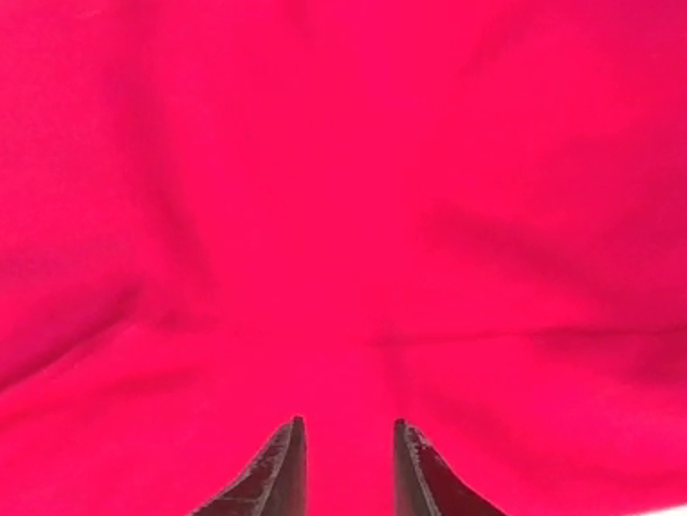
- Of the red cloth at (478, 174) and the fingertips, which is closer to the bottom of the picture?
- the fingertips
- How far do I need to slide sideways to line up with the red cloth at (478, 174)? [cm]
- right 3.9 cm
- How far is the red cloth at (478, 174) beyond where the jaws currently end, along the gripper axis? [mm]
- 96 mm
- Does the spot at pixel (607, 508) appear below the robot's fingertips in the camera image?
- yes
